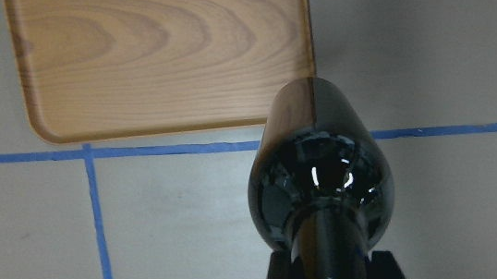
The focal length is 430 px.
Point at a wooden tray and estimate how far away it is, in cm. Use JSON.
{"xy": [157, 23], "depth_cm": 44.3}
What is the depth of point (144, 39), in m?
0.446
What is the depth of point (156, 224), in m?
0.484
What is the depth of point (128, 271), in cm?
49.4
